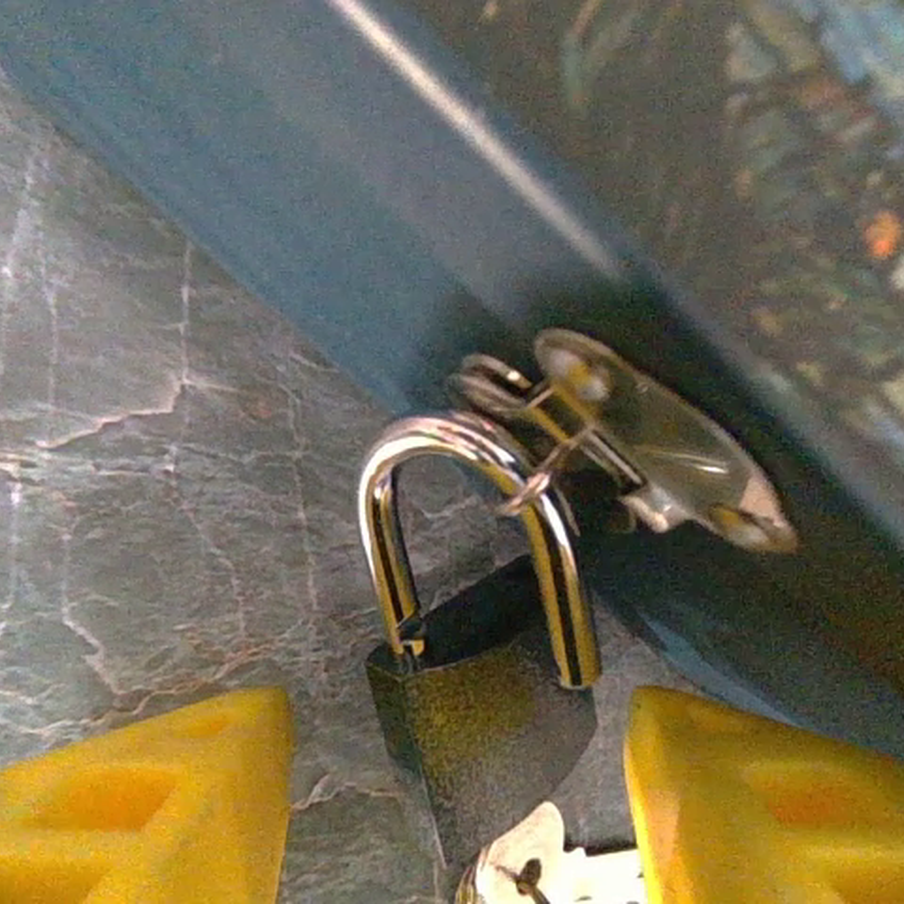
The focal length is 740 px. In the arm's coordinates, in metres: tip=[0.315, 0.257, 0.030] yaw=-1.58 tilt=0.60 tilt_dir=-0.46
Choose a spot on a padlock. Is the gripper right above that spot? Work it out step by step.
Padlock: pixel (481, 707)
Spot straight below the gripper: (462, 722)
Error right in the picture ≈ 0.002 m
Error up in the picture ≈ 0.003 m
Picture right, in the arm's axes = (cos(yaw), sin(yaw)) = (cos(-1.58), sin(-1.58)) = (-0.009, -1.000)
Picture up, in the arm's axes = (-sin(yaw), cos(yaw)) = (1.000, -0.009)
Move = error right × picture right + error up × picture up = 0.002 × (-0.009, -1.000) + 0.003 × (1.000, -0.009) = (0.003, -0.002) m
New position = tip + move = (0.315, 0.257) + (0.003, -0.002) = (0.318, 0.255) m
Length of the move = √(0.003² + (-0.002)²) = 0.004 m
Lined up (within 0.02 m)? 0.004 < 0.02, so yes
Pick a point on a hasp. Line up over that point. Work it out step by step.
Hasp: pixel (660, 454)
Spot straight below the gripper: (462, 722)
Error right in the picture ≈ 0.007 m
Error up in the picture ≈ 0.032 m
Picture right, in the arm's axes = (cos(yaw), sin(yaw)) = (cos(-1.58), sin(-1.58)) = (-0.009, -1.000)
Picture up, in the arm's axes = (-sin(yaw), cos(yaw)) = (1.000, -0.009)
Move = error right × picture right + error up × picture up = 0.007 × (-0.009, -1.000) + 0.032 × (1.000, -0.009) = (0.032, -0.007) m
New position = tip + move = (0.315, 0.257) + (0.032, -0.007) = (0.347, 0.250) m
Length of the move = √(0.032² + (-0.007)²) = 0.033 m
Lined up before the move (within 0.02 m)? 0.033 ≥ 0.02, so no
